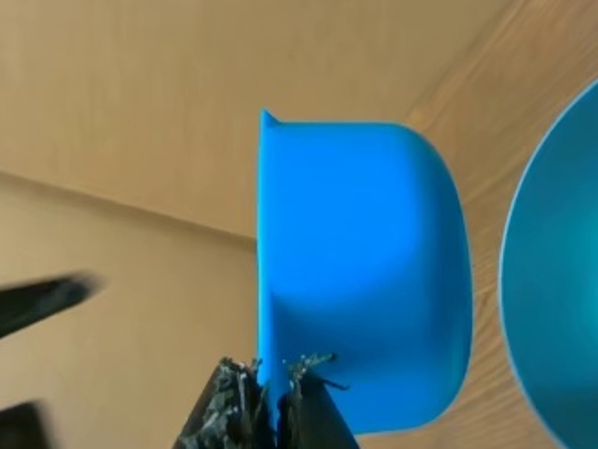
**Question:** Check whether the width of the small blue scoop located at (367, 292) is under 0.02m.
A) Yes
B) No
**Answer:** B)

